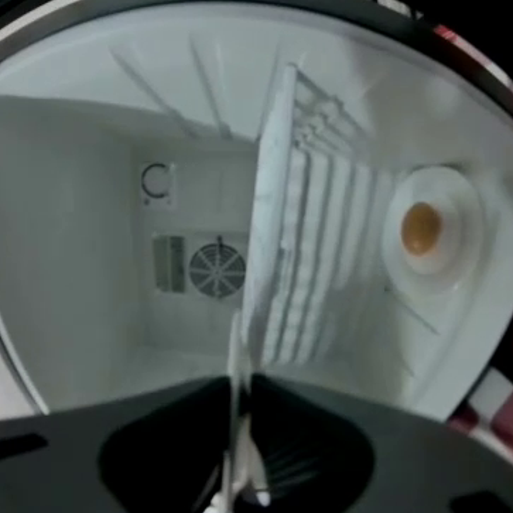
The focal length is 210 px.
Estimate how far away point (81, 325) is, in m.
0.197
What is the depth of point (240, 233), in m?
0.283
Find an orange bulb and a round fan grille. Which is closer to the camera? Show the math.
Orange bulb: at (423, 229), depth ≈ 18.1 cm
Round fan grille: at (218, 269), depth ≈ 29.4 cm
Comparison: 18.1 < 29.4
Closer to the camera: orange bulb
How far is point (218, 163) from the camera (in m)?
0.252
